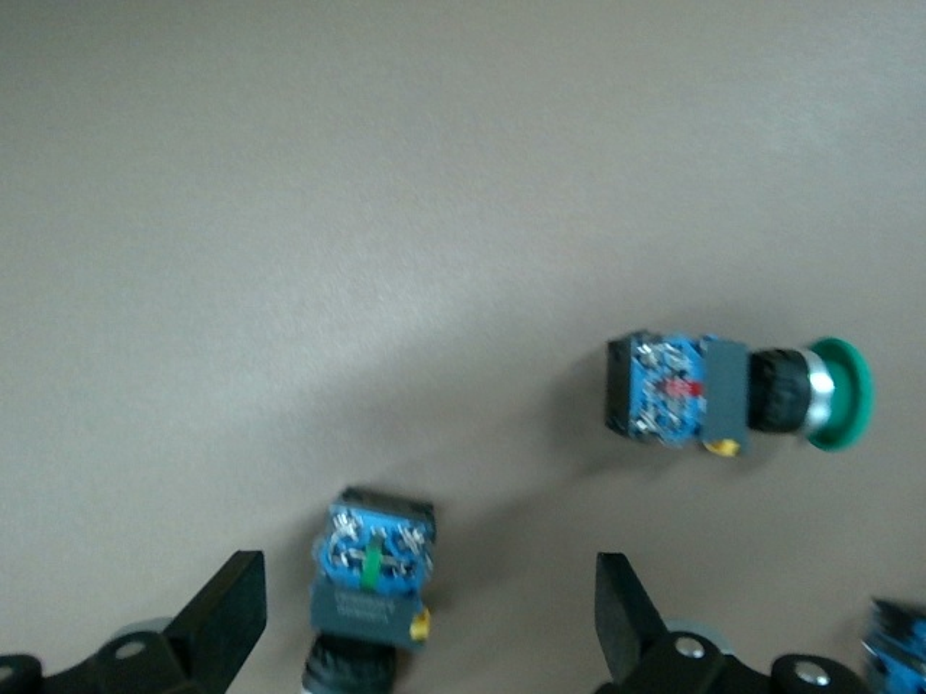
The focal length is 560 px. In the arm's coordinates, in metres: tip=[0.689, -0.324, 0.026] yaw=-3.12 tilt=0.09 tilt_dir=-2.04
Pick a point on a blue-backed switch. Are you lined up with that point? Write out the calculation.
Blue-backed switch: pixel (371, 587)
Where the gripper would land: (433, 549)
Offset right in the image ≈ -0.019 m
Offset up in the image ≈ -0.011 m
Image right, in the arm's axes = (cos(yaw), sin(yaw)) = (cos(-3.12), sin(-3.12)) = (-1.000, -0.022)
Image up, in the arm's axes = (-sin(yaw), cos(yaw)) = (0.022, -1.000)
Move = offset right * image right + offset up * image up = -0.019 * (-1.000, -0.022) + (-0.011) * (0.022, -1.000) = (0.019, 0.011) m
Goal = tip + move = (0.689, -0.324) + (0.019, 0.011) = (0.708, -0.313) m
Distance to move = sqrt(0.019^2 + 0.011^2) = 0.022 m
Lined up (within 0.02 m)? 0.022 >= 0.02, so no
